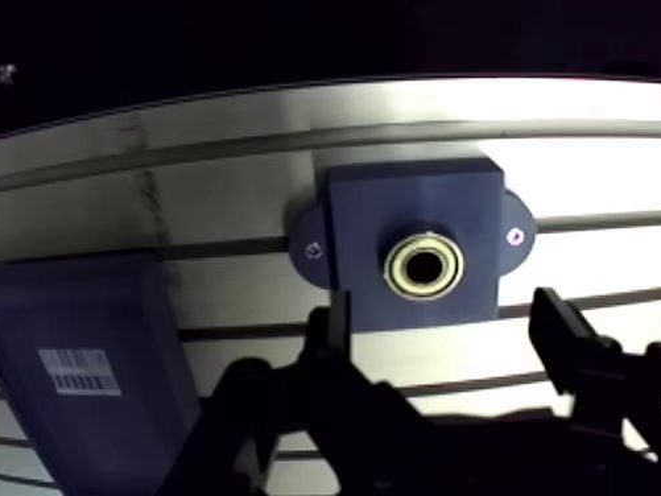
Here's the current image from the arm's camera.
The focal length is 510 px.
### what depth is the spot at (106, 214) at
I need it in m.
around 0.241 meters

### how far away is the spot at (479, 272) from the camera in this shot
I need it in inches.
around 8.8 inches

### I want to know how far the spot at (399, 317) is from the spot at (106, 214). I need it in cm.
around 15.5 centimeters

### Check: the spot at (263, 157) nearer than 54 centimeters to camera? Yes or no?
yes

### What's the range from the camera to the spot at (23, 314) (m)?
around 0.261 meters

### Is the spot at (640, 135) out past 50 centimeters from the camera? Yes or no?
no

